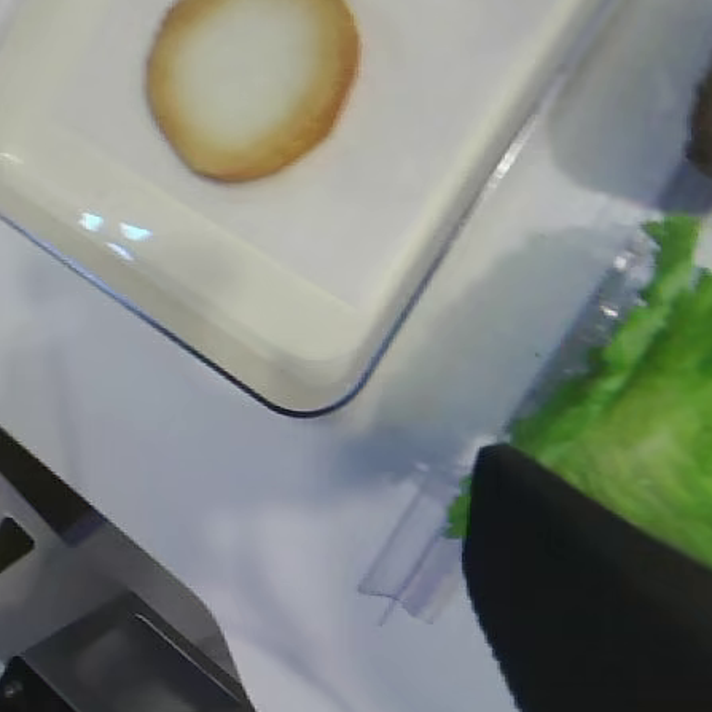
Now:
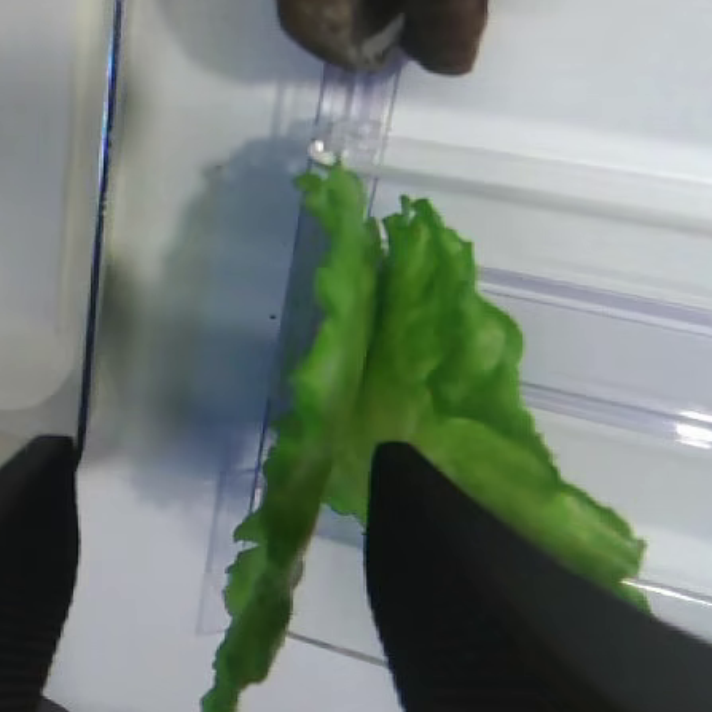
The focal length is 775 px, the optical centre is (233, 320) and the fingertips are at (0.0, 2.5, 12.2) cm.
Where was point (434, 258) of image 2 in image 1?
out of view
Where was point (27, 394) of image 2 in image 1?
[316, 349]
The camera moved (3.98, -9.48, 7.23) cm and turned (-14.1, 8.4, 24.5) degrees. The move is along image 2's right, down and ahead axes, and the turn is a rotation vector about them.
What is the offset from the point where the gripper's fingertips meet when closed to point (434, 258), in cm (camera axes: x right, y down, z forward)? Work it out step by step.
Same point in image 1: out of view, so can't triangulate
Depth by eye: about 13.8 cm
Right of the camera = (x - centre x) * depth / focal length = (434 - 233) * 13.8 / 775 = 3.6 cm
Down from the camera = (y - centre y) * depth / focal length = (258 - 320) * 13.8 / 775 = -1.1 cm
From the fingertips = (right, down, depth) - fingertips = (3.6, -1.1, 13.8) - (0.0, 2.5, 12.2) = (3.6, -3.6, 1.6) cm
Between the fingers? no
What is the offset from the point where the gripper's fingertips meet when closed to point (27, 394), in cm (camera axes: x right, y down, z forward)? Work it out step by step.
Same point in image 1: (316, 349)
Lens distortion: small
Corrected for the turn = (316, 349) rotated by (14.1, -8.4, -24.5) degrees = (169, 148)
Disparity in y = 148 - 394 = -246 px
Pixels from centre = 148 - 320 = -172 px
Depth = (focal length * move down - pixels from centre * move ahead) / disparity = (775 * (-9.48) - (-172) * 7.23) / (-246) = (-7347 - (-1243.56)) / (-246) = -6103.44 / (-246) = 24.8 cm
Right of the camera = (x - centre x) * depth / focal length = (27 - 233) * 24.8 / 775 = -6.6 cm
Down from the camera = (y - centre y) * depth / focal length = (394 - 320) * 24.8 / 775 = 2.4 cm
From the fingertips = (right, down, depth) - fingertips = (-6.6, 2.4, 24.8) - (0.0, 2.5, 12.2) = (-6.6, -0.1, 12.6) cm
Between the fingers? no
